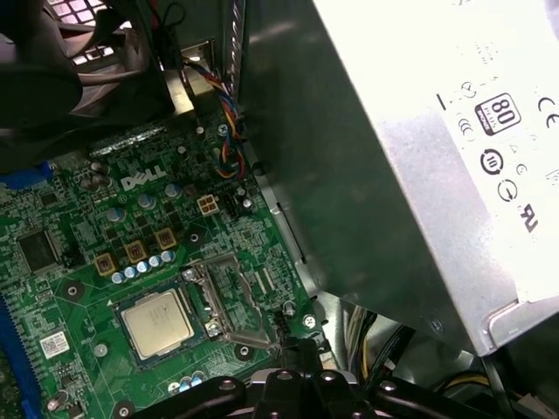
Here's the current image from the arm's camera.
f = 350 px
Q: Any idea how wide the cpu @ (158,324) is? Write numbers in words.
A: Three centimetres
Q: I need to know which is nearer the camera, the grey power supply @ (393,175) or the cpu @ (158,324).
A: The grey power supply
